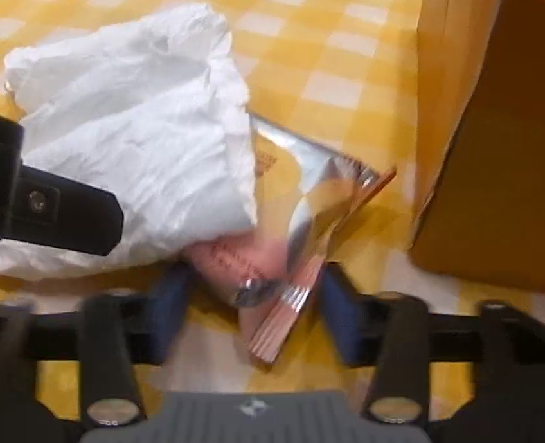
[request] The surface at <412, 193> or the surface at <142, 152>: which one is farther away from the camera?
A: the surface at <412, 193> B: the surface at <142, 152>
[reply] A
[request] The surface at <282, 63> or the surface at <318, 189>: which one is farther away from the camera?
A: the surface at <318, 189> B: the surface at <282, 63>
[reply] B
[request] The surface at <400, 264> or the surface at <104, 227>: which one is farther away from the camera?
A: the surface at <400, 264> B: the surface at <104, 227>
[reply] A
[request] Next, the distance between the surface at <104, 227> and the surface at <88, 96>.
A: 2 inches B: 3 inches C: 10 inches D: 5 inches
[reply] B
